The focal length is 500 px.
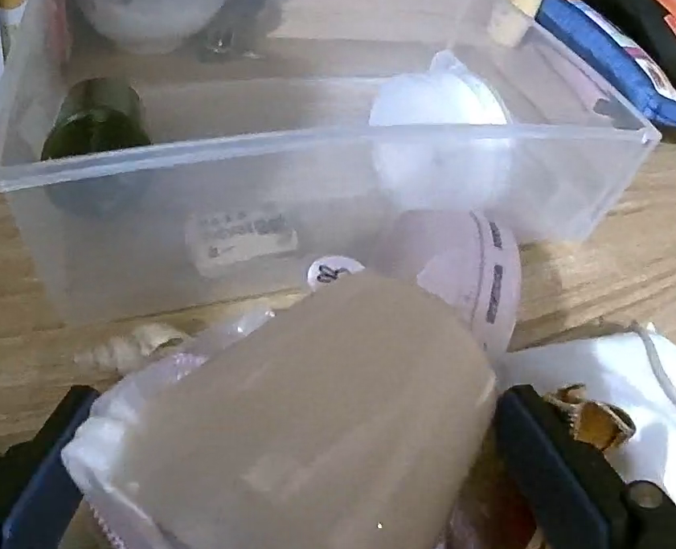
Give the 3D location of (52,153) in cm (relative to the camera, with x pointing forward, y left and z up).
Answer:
(14.0, 9.3, 4.0)

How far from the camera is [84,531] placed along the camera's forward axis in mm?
115

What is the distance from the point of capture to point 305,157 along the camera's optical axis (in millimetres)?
128

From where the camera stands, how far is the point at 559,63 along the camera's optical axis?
230 millimetres

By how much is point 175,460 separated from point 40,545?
1.23 inches

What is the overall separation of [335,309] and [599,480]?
6.2 cm

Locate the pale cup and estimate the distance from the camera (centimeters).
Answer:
(319, 457), 7.7 centimeters

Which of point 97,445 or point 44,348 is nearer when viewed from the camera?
point 97,445

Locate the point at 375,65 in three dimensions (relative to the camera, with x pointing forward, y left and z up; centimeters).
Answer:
(30.1, -2.6, 13.5)

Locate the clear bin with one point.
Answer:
(158,160)

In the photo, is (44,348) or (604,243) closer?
(44,348)

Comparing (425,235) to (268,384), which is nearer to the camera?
(268,384)

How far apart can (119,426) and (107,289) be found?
8.1 cm

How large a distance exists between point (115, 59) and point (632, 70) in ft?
1.223

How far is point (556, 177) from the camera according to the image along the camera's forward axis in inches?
7.42

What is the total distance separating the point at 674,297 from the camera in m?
0.245

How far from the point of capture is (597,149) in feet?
0.590

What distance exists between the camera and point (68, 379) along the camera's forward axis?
0.142 meters
